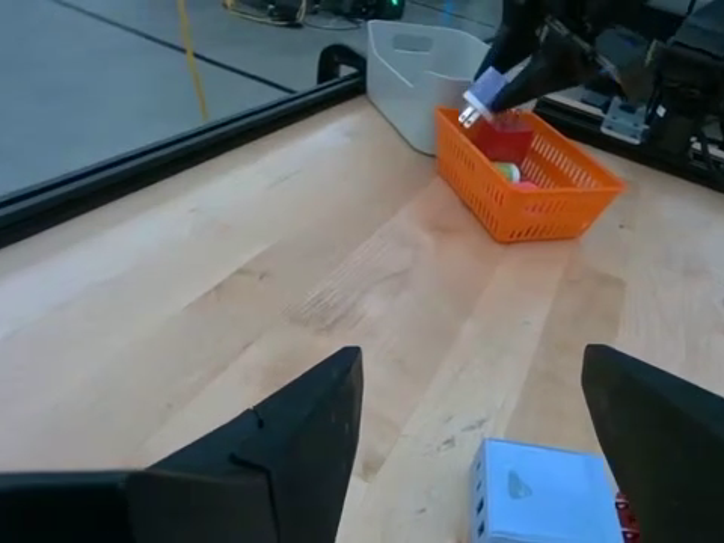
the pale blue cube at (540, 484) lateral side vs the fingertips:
right
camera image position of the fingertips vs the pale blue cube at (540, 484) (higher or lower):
higher
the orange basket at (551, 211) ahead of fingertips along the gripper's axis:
27.9 centimetres
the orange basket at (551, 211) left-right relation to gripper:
right
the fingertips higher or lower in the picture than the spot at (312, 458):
higher
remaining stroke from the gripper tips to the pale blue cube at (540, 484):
6.4 centimetres
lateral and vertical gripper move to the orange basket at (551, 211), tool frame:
right: 8.6 centimetres, down: 2.7 centimetres
